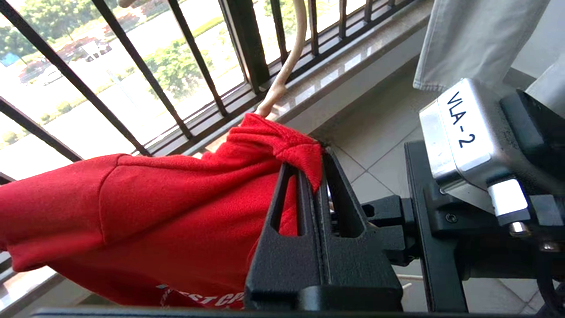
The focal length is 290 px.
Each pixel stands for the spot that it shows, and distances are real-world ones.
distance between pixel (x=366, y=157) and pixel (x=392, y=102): 0.314 m
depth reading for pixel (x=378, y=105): 1.279 m
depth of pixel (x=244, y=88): 0.990 m
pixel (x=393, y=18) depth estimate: 1.128 m
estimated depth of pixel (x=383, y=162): 1.128 m
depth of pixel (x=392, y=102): 1.276 m
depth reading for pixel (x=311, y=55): 1.017 m
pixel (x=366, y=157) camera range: 1.152 m
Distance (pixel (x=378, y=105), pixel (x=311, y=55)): 0.433 m
